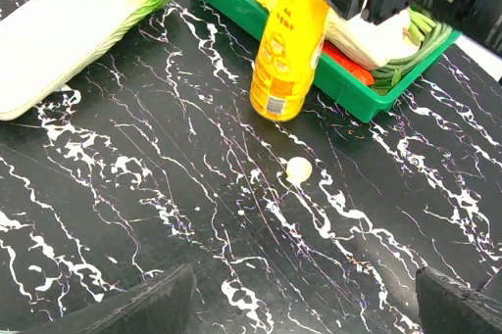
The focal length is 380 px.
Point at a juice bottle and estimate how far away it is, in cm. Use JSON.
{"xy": [289, 52], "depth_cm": 39.8}
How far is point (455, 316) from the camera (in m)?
0.110
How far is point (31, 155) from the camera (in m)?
0.416
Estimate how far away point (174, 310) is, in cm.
13.0
